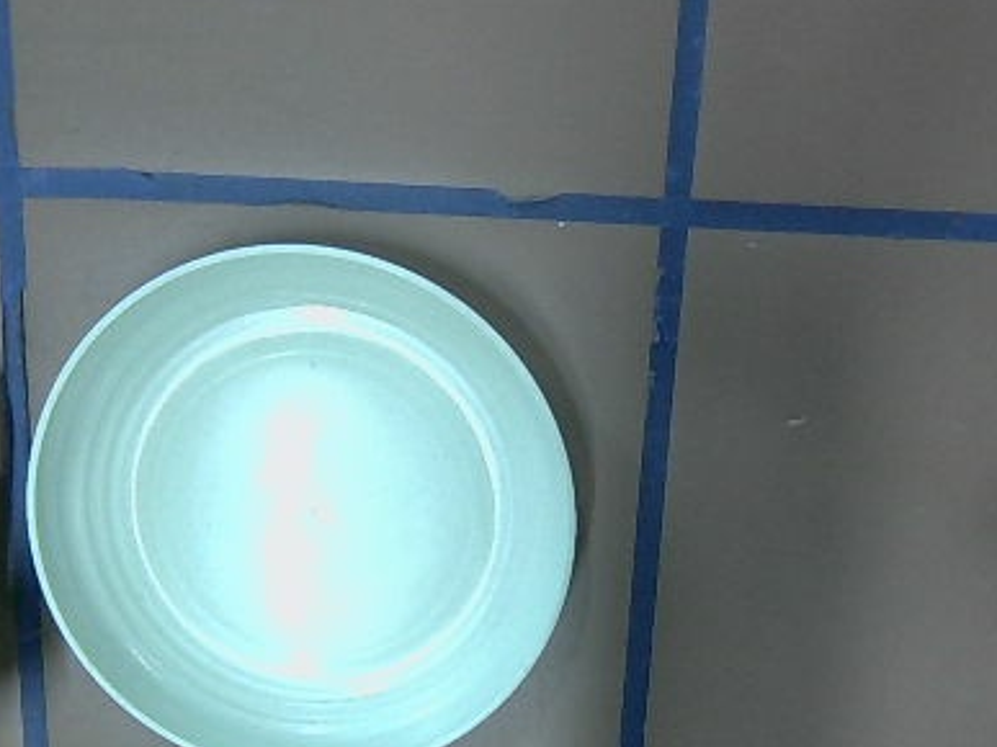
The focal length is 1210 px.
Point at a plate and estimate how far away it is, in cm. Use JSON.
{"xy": [302, 495], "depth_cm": 44.9}
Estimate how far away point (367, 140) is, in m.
0.423
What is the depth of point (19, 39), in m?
0.416
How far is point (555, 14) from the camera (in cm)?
41.2
